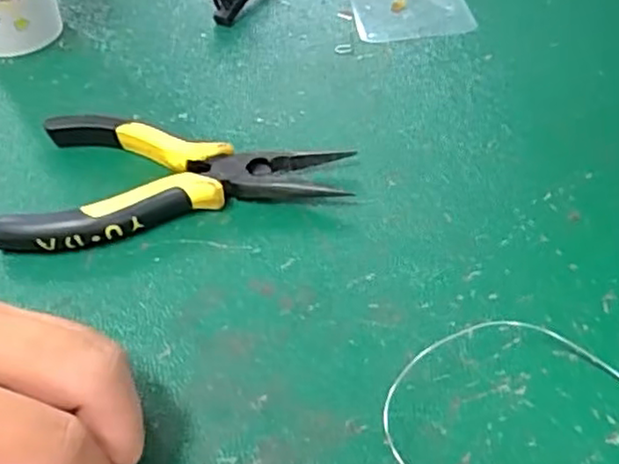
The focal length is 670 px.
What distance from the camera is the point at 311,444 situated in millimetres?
226

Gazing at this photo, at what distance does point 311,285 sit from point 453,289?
0.184ft

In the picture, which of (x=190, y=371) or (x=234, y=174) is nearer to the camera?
(x=190, y=371)

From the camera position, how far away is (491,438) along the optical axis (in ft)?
0.723

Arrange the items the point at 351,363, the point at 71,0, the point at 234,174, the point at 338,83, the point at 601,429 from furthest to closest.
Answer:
the point at 71,0
the point at 338,83
the point at 234,174
the point at 351,363
the point at 601,429

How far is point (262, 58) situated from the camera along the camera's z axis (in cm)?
38.8

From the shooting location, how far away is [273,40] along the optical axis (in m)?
0.400

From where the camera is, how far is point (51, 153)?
13.50 inches

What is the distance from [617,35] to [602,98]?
7.1 centimetres

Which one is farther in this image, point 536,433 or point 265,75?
point 265,75

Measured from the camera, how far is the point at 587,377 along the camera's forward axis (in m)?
0.231

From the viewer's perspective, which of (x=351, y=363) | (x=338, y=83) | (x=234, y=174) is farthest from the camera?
(x=338, y=83)

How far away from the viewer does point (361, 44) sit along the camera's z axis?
386 millimetres

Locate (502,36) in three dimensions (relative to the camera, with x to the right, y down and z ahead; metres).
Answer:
(0.115, -0.116, 0.387)

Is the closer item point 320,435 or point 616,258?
point 320,435

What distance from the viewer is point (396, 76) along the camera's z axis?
364 millimetres

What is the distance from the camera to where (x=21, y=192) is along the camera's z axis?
1.092ft

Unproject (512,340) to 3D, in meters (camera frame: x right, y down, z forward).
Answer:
(0.074, 0.039, 0.242)

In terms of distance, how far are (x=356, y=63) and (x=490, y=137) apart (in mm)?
97

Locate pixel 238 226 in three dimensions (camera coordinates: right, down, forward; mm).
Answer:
(-31, -3, 295)

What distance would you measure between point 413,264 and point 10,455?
0.159 meters

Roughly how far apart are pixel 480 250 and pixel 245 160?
0.112 m

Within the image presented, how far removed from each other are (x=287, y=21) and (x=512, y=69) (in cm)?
14.4
